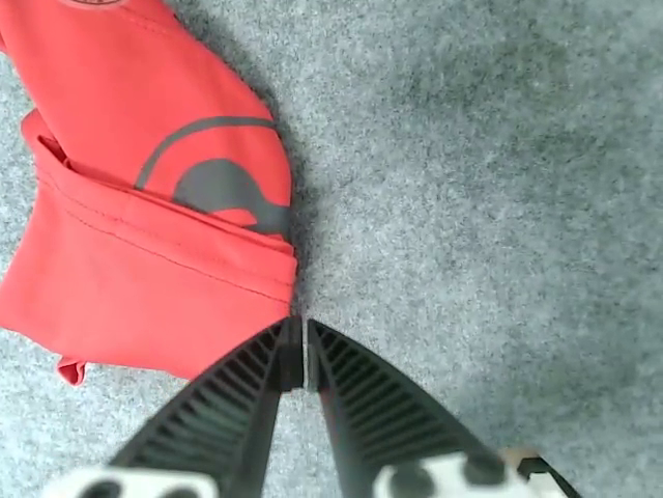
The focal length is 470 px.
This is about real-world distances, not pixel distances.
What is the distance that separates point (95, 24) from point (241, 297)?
0.120 metres

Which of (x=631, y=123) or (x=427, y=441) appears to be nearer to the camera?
(x=427, y=441)

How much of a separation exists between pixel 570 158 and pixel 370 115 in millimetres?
94

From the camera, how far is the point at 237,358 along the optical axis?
0.109m

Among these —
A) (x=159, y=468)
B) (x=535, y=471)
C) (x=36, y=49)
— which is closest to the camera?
(x=159, y=468)

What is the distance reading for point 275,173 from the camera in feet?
0.670

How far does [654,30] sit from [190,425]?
241mm

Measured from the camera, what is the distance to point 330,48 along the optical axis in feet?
0.710

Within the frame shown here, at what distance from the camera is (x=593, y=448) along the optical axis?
0.800 feet

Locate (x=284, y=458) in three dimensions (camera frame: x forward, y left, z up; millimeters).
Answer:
(262, 25, -116)

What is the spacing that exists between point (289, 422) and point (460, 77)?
0.645 ft

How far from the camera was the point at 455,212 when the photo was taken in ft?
0.742

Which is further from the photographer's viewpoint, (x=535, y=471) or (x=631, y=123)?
(x=535, y=471)

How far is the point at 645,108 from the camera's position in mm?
209

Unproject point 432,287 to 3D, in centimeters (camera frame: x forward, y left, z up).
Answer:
(23.5, -5.2, -1.9)

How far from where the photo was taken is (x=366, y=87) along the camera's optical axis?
219 mm

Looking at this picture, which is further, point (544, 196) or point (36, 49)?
point (544, 196)

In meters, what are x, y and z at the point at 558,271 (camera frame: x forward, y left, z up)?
(0.228, -0.111, -0.010)

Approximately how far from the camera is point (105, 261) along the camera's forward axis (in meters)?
0.193

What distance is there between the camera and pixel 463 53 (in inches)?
8.34

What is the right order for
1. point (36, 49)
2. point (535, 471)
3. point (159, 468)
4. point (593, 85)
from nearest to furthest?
point (159, 468), point (36, 49), point (593, 85), point (535, 471)

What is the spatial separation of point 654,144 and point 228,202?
192 mm

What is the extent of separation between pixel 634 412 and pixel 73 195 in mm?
281
